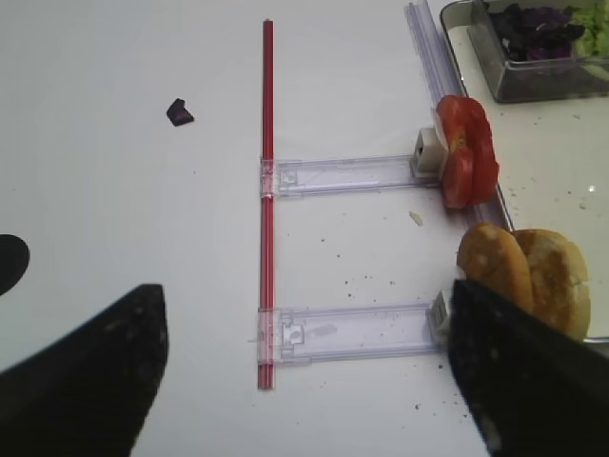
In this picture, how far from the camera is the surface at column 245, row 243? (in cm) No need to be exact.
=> Its depth is about 38 cm.
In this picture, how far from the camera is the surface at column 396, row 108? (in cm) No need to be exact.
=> Its depth is about 45 cm.
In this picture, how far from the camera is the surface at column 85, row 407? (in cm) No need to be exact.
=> Its depth is about 8 cm.
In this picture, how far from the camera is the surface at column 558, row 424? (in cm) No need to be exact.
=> Its depth is about 7 cm.
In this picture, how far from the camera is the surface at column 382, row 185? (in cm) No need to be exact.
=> Its depth is about 40 cm.
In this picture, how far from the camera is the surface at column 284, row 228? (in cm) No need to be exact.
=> Its depth is about 38 cm.
